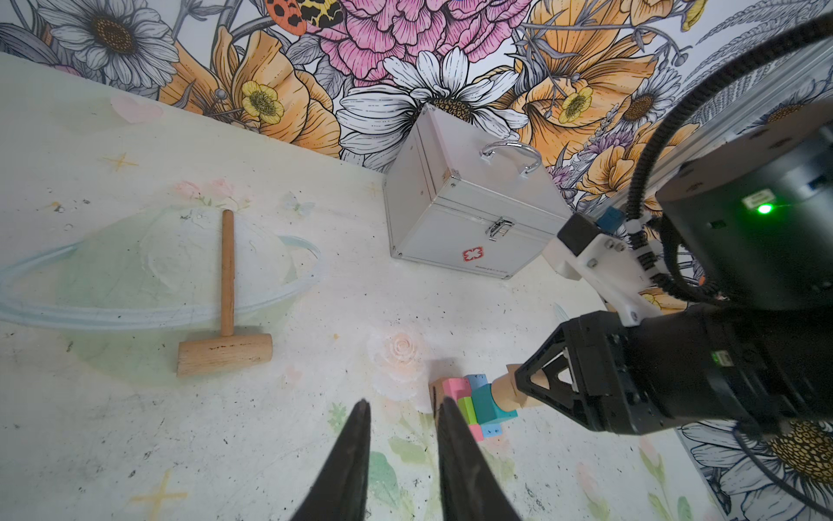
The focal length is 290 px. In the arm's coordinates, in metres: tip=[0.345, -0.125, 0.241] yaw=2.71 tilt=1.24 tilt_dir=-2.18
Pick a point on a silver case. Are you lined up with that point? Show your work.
Silver case: pixel (469, 212)
Where the gripper would land if lowered vertically: (278, 491)
Gap right in the picture ≈ 0.150 m
Gap up in the picture ≈ 0.274 m
Picture right, in the arm's axes = (cos(yaw), sin(yaw)) = (cos(2.71), sin(2.71)) = (-0.908, 0.418)
Picture up, in the arm's axes = (-sin(yaw), cos(yaw)) = (-0.418, -0.908)
Move = gap right * picture right + gap up * picture up = 0.150 * (-0.908, 0.418) + 0.274 * (-0.418, -0.908) = (-0.251, -0.186) m
New position = tip + move = (0.345, -0.125) + (-0.251, -0.186) = (0.094, -0.311) m
Length of the move = sqrt((-0.251)^2 + (-0.186)^2) = 0.312 m
Lined up (within 0.02 m)? 0.312 >= 0.02, so no
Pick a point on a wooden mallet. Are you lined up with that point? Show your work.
Wooden mallet: pixel (226, 347)
Where the gripper would land if lowered vertically: (278, 491)
Gap right in the picture ≈ -0.074 m
Gap up in the picture ≈ 0.091 m
Picture right, in the arm's axes = (cos(yaw), sin(yaw)) = (cos(2.71), sin(2.71)) = (-0.908, 0.418)
Picture up, in the arm's axes = (-sin(yaw), cos(yaw)) = (-0.418, -0.908)
Move = gap right * picture right + gap up * picture up = -0.074 * (-0.908, 0.418) + 0.091 * (-0.418, -0.908) = (0.029, -0.114) m
New position = tip + move = (0.345, -0.125) + (0.029, -0.114) = (0.374, -0.239) m
Length of the move = sqrt(0.029^2 + (-0.114)^2) = 0.118 m
Lined up (within 0.02 m)? 0.118 >= 0.02, so no
